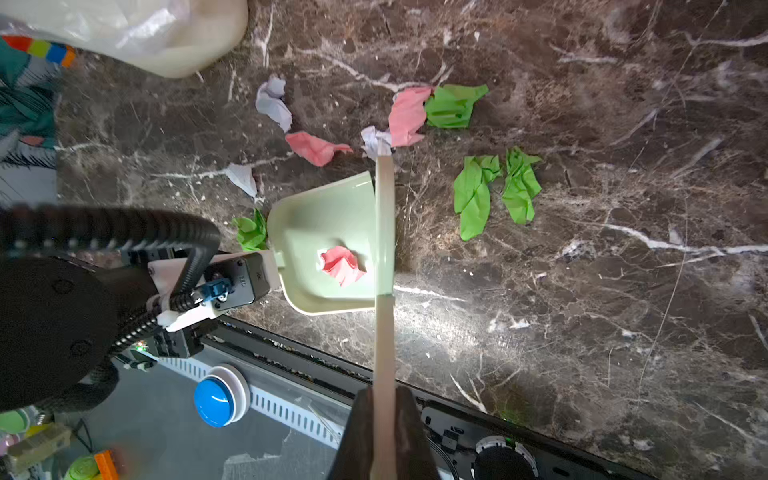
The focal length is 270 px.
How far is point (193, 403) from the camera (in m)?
0.47
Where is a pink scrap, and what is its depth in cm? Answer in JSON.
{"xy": [340, 259], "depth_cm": 31.6}
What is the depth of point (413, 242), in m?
0.32
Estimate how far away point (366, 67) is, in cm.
31.8
